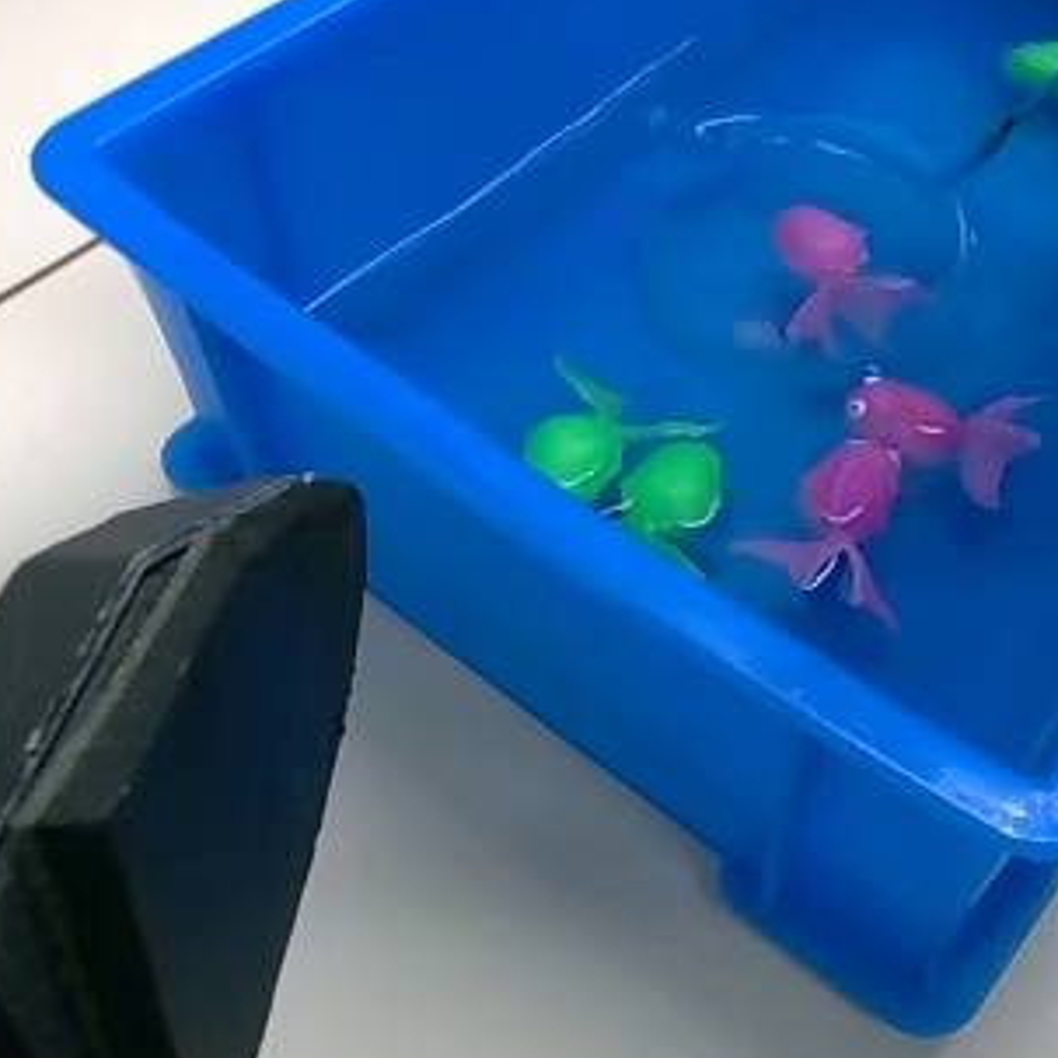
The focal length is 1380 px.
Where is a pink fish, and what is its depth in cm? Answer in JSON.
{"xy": [899, 417], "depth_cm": 27.3}
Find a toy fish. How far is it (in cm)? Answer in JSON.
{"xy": [846, 494], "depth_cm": 25.7}
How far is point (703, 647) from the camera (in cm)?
17.0
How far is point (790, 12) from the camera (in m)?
0.34
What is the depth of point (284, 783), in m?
0.08
